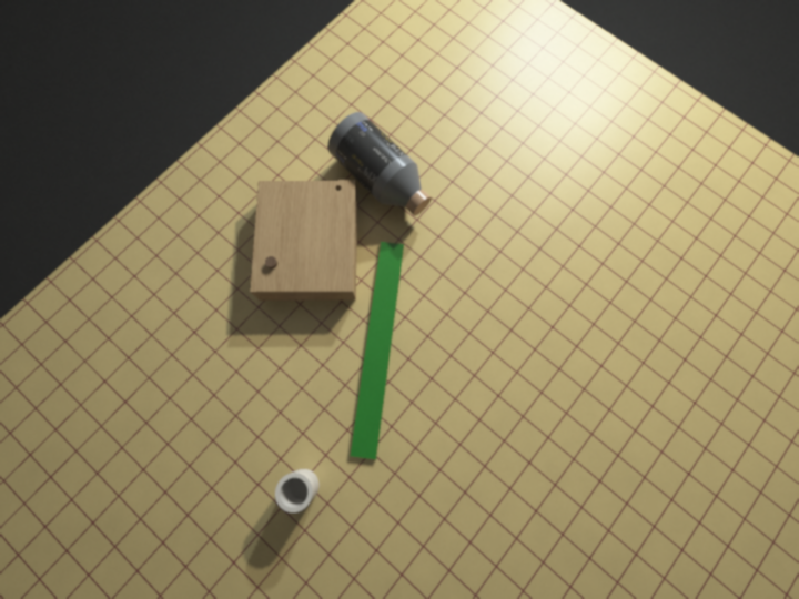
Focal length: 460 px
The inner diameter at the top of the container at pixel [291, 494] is 2.8 centimetres.
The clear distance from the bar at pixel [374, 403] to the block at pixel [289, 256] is 2.0 centimetres.
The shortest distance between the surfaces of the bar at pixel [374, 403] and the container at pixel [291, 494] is 4.2 centimetres.
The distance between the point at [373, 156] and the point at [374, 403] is 28.2 centimetres.
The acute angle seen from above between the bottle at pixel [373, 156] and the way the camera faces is 46°.
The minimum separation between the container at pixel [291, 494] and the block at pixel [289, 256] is 19.0 centimetres.
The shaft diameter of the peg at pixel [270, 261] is 1.3 centimetres.
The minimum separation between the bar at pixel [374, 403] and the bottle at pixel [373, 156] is 3.7 centimetres.
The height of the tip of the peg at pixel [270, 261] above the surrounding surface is 0.7 centimetres.
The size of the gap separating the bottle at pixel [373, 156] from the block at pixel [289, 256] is 0.5 centimetres.
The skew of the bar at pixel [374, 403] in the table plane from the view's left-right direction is 83°.
